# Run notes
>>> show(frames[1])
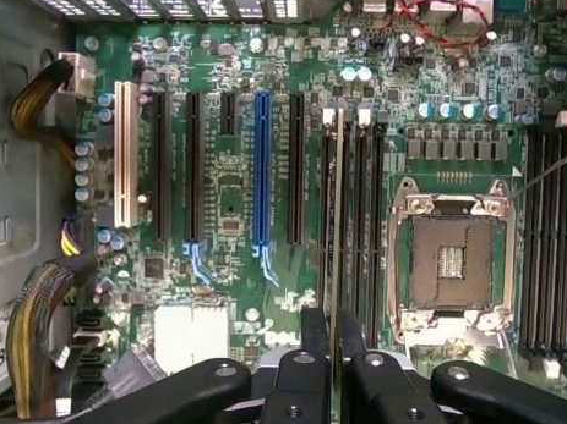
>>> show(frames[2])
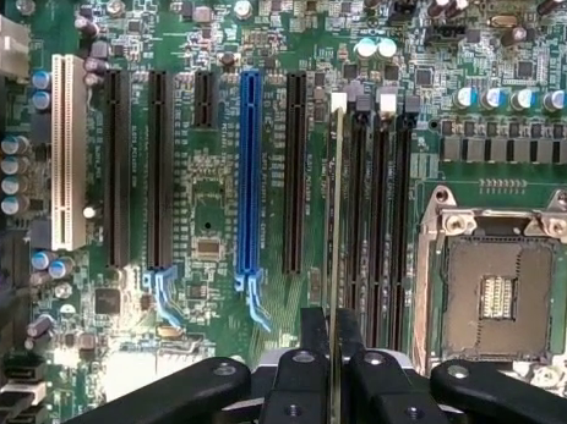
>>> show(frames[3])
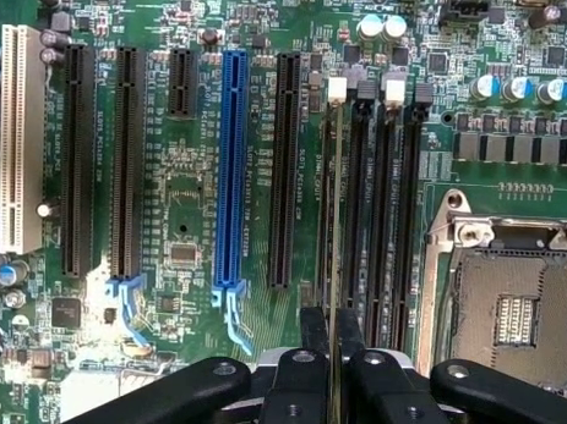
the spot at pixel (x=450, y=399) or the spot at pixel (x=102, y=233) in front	the spot at pixel (x=450, y=399)
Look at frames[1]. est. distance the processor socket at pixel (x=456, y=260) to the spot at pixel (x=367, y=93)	0.115 metres
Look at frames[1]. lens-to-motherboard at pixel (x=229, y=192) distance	0.292 metres
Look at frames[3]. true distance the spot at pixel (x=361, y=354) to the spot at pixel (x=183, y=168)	0.108 metres
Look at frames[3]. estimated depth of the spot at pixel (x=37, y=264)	0.196 metres
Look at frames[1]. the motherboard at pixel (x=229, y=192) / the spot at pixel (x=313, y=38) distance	0.105 metres
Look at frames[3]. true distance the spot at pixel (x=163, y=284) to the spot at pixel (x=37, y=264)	0.052 metres
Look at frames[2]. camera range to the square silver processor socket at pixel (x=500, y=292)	0.222 metres
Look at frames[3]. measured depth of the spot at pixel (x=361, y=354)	0.115 metres
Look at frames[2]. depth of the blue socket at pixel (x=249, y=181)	0.213 metres
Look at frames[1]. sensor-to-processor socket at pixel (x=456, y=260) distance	0.293 metres
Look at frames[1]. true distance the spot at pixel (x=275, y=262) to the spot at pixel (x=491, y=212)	0.132 metres
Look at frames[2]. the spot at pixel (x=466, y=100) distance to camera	0.206 metres
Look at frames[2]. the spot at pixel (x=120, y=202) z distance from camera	0.214 metres
